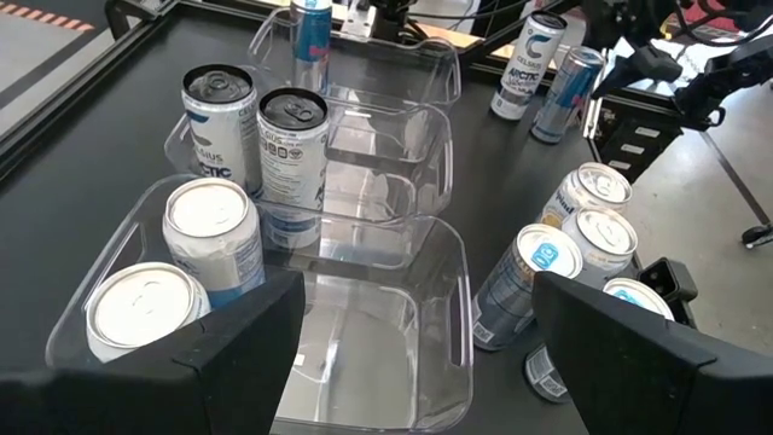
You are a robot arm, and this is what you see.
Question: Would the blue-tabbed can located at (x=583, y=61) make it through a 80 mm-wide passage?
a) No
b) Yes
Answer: b

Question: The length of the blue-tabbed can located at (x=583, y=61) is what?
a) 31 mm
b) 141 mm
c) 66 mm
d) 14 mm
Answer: b

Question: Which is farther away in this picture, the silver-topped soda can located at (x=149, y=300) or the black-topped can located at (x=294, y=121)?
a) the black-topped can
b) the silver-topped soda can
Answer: a

